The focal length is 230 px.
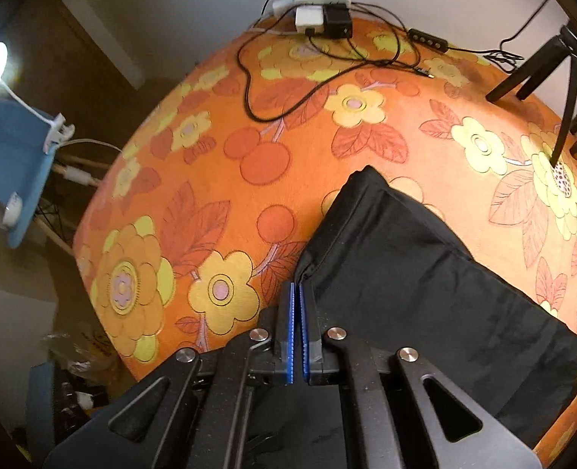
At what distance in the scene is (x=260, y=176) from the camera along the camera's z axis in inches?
7.61

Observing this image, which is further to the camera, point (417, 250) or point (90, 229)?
point (90, 229)

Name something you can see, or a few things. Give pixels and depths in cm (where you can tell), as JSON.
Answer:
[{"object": "cables", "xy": [246, 94]}, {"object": "orange flowered tablecloth", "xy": [252, 178], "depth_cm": 19.5}, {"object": "pants", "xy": [423, 285], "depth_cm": 13.9}]

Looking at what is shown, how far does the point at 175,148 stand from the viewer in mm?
236

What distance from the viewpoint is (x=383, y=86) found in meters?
0.189

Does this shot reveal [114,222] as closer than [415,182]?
No

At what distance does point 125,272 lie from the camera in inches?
8.30

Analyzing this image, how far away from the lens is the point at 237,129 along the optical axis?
21.8 cm

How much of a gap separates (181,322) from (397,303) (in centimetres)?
17.2

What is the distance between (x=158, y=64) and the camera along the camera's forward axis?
0.762 metres

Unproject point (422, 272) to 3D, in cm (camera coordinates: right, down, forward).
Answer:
(9.2, 2.7, 14.2)

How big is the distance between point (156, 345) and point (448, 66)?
44.6 cm

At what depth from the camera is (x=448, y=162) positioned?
15.4 centimetres

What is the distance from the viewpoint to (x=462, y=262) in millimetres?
136

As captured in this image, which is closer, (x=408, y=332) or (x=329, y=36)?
(x=408, y=332)

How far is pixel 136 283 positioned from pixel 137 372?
97mm

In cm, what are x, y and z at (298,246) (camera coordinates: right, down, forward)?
(0.7, 0.9, 17.0)

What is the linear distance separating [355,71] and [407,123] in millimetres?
91
